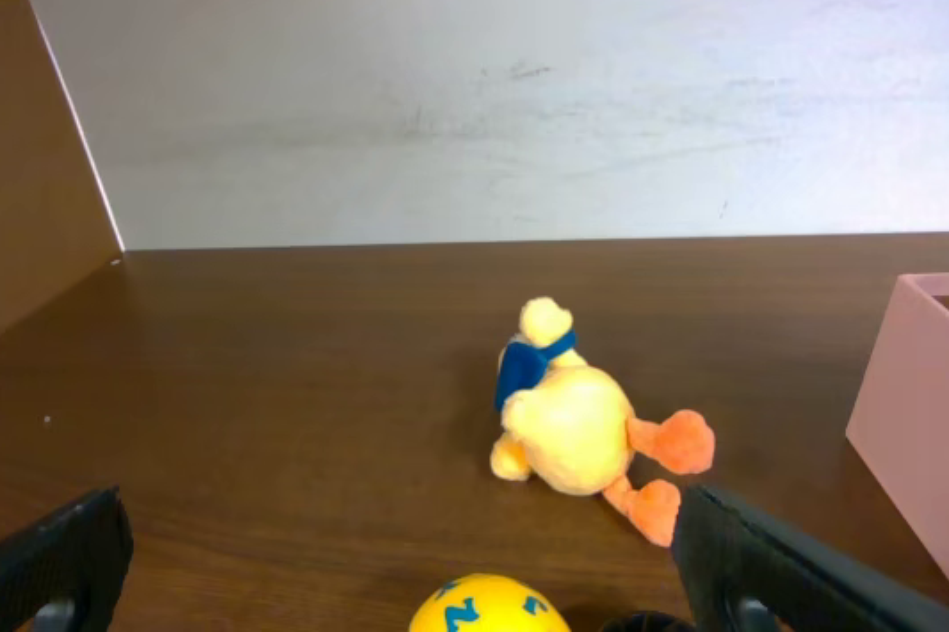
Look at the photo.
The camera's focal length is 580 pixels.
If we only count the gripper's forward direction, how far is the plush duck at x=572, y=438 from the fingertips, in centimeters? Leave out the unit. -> 16.2
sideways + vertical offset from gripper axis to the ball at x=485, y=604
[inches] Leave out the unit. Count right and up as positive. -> (+1.1, -4.2)
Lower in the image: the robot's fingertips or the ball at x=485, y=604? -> the ball at x=485, y=604
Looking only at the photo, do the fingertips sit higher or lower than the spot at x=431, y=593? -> higher
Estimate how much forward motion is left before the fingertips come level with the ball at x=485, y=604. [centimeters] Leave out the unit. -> 6.4
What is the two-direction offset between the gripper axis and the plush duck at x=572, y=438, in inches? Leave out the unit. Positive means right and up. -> (+3.3, -4.4)
